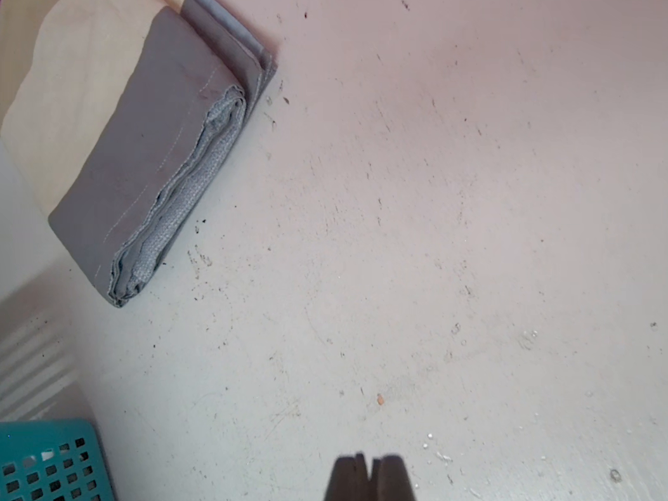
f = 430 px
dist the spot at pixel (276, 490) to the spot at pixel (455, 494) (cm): 12
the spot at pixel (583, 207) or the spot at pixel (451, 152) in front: spot at pixel (583, 207)
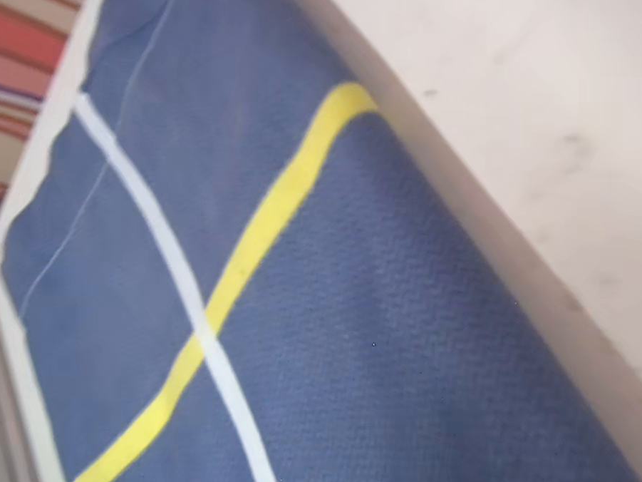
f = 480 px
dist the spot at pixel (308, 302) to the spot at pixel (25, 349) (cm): 18
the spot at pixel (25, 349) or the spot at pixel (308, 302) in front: spot at pixel (308, 302)
